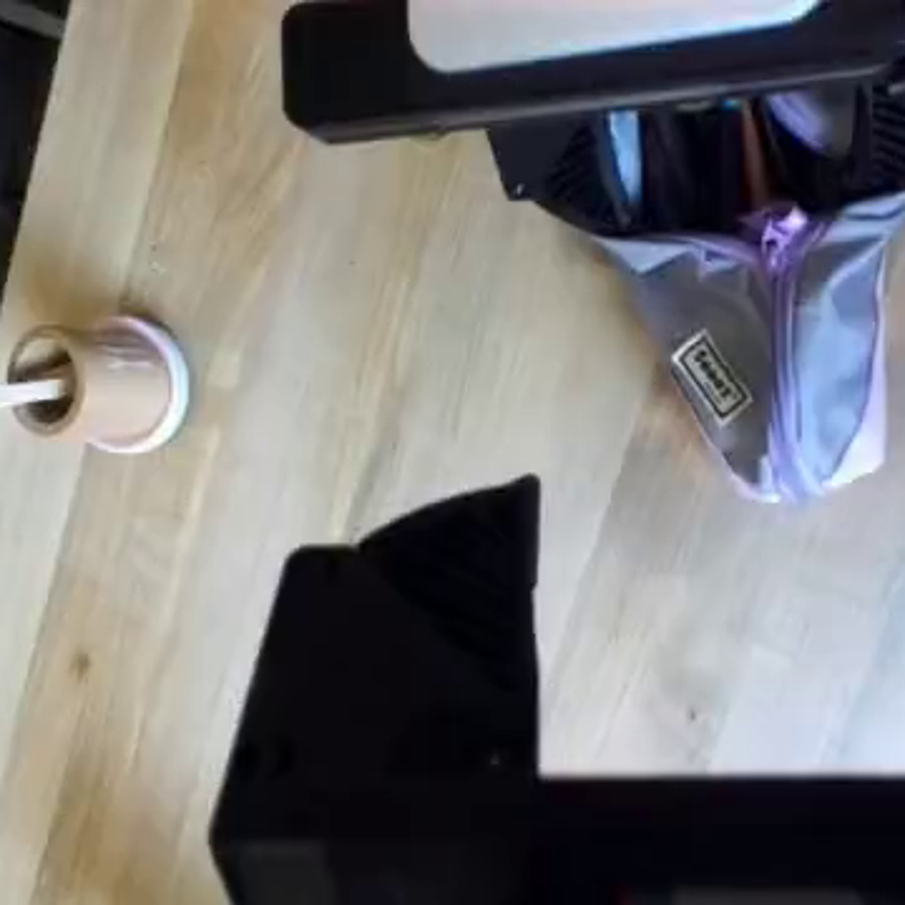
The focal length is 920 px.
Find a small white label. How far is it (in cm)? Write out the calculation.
Location: (710, 378)
Opposite edges: (683, 343), (735, 414)
Span in pixels = sqrt((735 - 683)^2 + (414 - 343)^2) = 88 px
True span: about 3.8 cm
Distance = focal length * true span / span in pixels = 920 * 3.8 / 88 = 39.7 cm
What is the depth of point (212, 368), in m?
0.534
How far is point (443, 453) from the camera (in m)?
0.493
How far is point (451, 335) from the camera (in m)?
0.490
